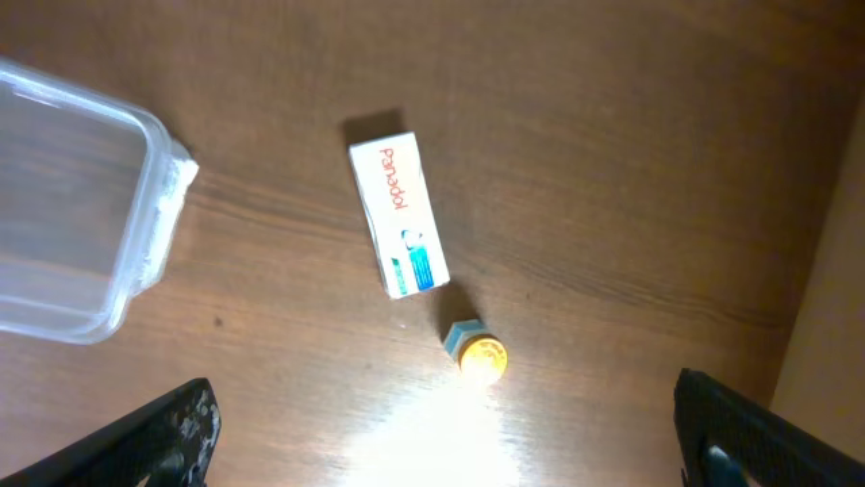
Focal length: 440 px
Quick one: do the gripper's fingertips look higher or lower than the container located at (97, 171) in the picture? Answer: In the picture, the gripper's fingertips appear lower than the container located at (97, 171).
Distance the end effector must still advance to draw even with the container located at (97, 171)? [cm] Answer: Approximately 23.4 cm.
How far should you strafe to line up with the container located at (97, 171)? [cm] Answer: Around 24.1 cm to the left.
